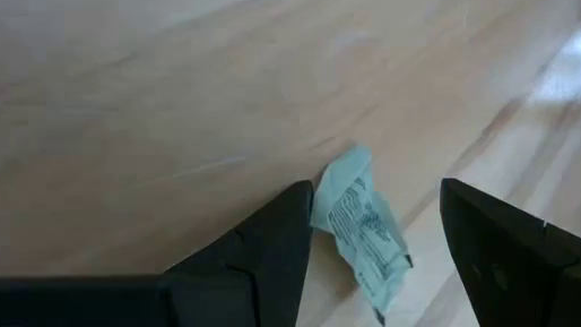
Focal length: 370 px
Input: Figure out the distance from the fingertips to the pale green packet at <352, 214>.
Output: The pale green packet at <352, 214> is 10 mm away.
